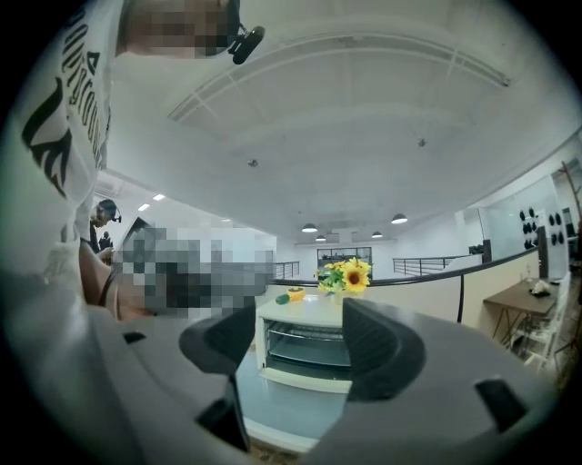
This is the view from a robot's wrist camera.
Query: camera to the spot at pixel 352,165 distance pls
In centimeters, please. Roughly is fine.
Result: That's 313cm.
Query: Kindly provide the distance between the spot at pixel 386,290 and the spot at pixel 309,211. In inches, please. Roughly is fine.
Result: Roughly 182in.
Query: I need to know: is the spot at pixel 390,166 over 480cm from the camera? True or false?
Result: False.
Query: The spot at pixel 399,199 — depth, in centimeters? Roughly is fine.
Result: Roughly 406cm.
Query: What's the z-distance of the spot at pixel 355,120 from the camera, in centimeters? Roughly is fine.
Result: I'd say 200cm.
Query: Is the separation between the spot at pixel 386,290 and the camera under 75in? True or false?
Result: True.
